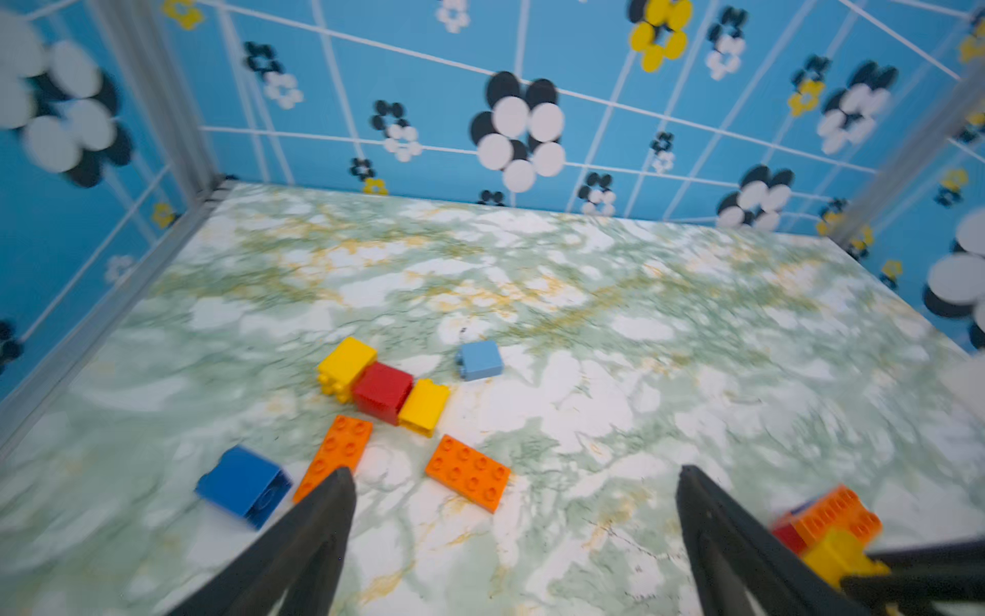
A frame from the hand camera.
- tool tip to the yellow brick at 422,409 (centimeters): 23
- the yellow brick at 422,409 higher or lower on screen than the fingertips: higher
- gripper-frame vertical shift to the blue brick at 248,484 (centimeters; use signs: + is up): -13
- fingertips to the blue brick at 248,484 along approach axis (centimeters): 9
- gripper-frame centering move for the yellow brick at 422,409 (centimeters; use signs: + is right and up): [-8, -14]
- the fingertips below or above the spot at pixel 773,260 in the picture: below
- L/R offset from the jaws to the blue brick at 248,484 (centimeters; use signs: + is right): -18
